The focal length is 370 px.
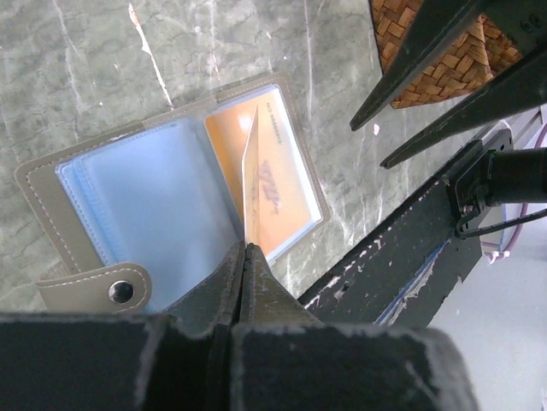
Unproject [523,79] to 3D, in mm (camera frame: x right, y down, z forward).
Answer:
(85, -43, 126)

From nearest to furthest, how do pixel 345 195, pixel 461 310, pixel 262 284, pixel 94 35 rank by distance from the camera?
pixel 262 284 → pixel 94 35 → pixel 345 195 → pixel 461 310

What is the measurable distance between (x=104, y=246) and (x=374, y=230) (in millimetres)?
224

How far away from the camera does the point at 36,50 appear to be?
0.147m

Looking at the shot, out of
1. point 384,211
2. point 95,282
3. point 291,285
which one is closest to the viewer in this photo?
point 95,282

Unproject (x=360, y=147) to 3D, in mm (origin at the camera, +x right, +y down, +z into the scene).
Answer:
(69, -46, 294)

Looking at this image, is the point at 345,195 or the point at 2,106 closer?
the point at 2,106

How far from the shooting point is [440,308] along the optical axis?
37.7 centimetres

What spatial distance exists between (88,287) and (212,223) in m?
0.069

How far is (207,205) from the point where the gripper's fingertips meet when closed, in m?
0.049

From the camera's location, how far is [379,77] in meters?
0.312

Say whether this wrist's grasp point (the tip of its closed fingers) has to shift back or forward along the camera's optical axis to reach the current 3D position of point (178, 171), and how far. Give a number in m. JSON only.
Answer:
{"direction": "forward", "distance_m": 0.028}

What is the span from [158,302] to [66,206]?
0.058m

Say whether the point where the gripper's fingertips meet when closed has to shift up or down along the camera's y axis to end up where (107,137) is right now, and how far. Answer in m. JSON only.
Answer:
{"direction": "up", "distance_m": 0.049}

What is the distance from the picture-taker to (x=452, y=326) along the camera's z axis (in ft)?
1.300

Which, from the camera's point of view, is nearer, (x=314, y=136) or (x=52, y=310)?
(x=52, y=310)

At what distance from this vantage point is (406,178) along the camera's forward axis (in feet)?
1.118

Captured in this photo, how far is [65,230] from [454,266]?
0.376 metres

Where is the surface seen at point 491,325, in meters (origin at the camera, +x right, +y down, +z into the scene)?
(0.281, 0.155, 0.478)

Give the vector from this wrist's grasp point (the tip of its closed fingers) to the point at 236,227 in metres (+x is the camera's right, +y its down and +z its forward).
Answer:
(-0.010, -0.006, 0.053)

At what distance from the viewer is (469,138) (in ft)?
1.441

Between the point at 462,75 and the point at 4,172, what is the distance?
291 mm

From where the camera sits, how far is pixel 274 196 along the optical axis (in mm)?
219

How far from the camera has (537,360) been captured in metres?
0.621

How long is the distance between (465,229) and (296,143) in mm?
268

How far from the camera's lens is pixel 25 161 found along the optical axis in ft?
0.473

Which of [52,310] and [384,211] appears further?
[384,211]
